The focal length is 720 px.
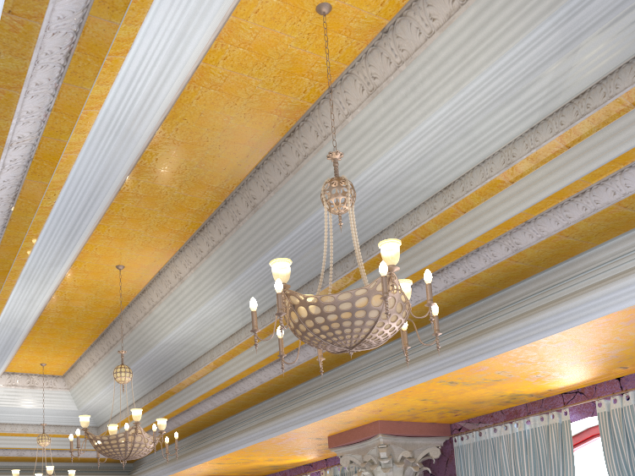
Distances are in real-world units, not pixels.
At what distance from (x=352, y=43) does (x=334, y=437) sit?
16.2ft

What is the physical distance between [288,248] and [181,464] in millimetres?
5492

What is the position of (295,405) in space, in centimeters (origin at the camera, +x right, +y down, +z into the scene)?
(-24, 186, 812)

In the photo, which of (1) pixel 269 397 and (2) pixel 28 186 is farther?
(1) pixel 269 397

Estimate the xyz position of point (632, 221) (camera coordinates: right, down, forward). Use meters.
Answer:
(2.04, -0.08, 5.01)

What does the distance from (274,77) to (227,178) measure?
1314 mm

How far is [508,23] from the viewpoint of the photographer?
174 inches

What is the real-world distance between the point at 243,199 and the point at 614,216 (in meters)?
3.00

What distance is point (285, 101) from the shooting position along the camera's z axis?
5525 millimetres

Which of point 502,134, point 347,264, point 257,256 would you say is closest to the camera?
point 502,134

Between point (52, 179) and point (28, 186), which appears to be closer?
point (28, 186)

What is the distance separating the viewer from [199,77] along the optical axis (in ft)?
17.1

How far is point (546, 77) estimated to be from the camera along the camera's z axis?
461cm

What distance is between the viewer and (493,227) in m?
5.15

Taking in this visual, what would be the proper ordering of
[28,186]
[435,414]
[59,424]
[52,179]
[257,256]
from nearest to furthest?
1. [28,186]
2. [52,179]
3. [257,256]
4. [435,414]
5. [59,424]

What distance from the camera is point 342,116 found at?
543 centimetres

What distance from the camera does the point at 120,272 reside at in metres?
7.75

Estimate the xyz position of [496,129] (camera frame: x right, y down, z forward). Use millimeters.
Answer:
(1113, -635, 4950)

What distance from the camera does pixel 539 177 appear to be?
4.86 metres

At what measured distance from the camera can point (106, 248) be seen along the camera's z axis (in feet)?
24.2

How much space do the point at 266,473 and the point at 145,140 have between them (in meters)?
7.84

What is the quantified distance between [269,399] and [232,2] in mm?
5659

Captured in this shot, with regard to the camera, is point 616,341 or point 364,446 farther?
point 364,446
